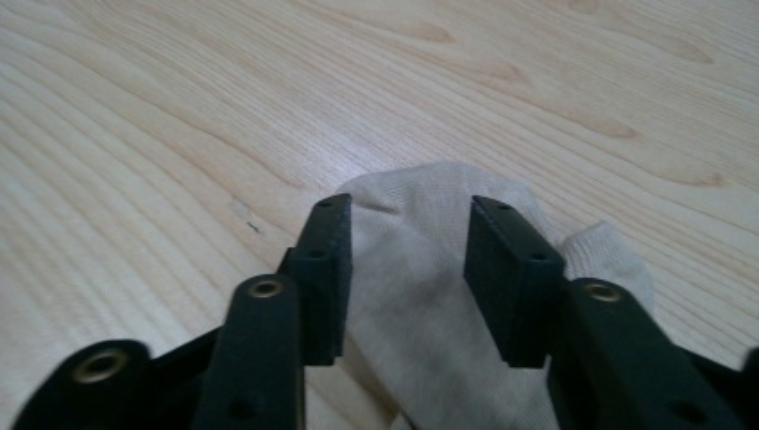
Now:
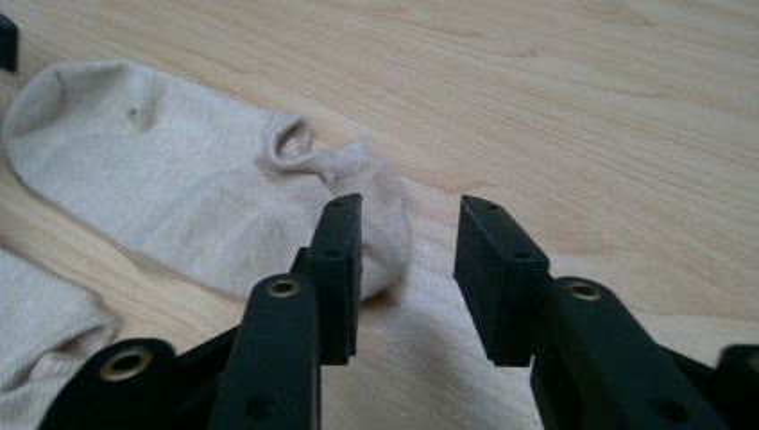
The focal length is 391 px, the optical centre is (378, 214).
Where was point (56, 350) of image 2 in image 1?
out of view
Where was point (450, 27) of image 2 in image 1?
[591, 118]
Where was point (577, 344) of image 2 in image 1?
on the gripper
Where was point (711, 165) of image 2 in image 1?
out of view
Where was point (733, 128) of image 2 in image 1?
out of view
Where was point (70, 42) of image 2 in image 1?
[42, 103]
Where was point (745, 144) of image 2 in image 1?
out of view
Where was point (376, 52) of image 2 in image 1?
[488, 163]
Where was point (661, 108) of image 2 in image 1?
out of view
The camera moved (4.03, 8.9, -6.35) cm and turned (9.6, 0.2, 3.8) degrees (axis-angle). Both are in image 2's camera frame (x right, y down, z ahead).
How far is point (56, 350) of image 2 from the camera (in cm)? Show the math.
In image 1: out of view, so can't triangulate
Depth by eye ≈ 11.6 cm
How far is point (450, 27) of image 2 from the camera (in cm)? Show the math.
In image 1: (591, 118)
Lens distortion: small
Without the rotation = (591, 118) rotated by (-9.6, -0.2, -3.8) degrees = (579, 172)
Parallax in y = 172 − 27 = 145 px
Pixels from centre = 172 − 214 = -42 px
Depth = (focal length × move down − pixels from centre × move ahead) ÷ parallax = (391 × 8.9 − (-42) × (-6.35)) ÷ 145 = (3479.9 − 266.7) ÷ 145 = 3213.2 ÷ 145 = 22.2 cm
